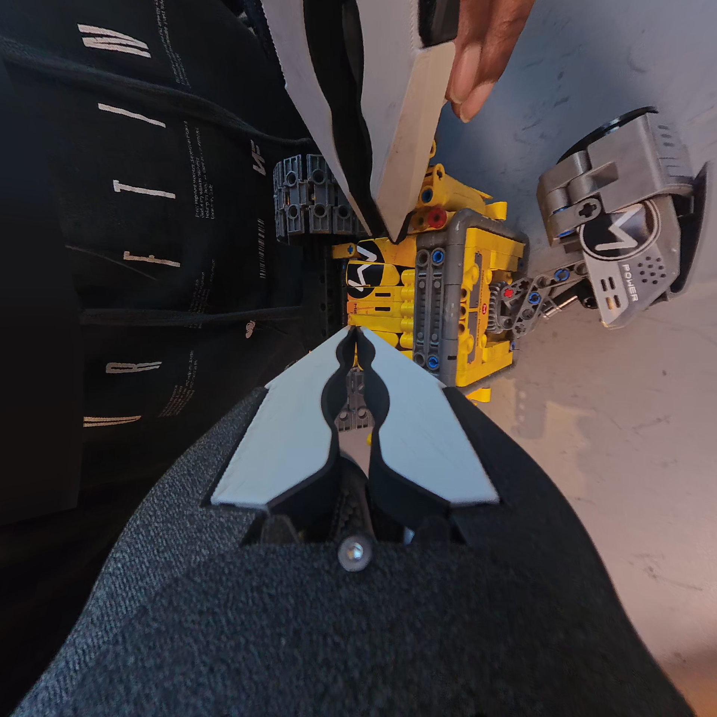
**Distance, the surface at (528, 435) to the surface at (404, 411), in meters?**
roughly 0.168 m

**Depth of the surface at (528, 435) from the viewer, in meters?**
roughly 0.211 m

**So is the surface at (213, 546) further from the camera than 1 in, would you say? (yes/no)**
yes

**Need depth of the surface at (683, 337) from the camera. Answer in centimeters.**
roughly 15.0 cm

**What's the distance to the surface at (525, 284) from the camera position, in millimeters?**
roughly 152 mm

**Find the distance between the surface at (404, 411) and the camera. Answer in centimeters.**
roughly 8.7 cm

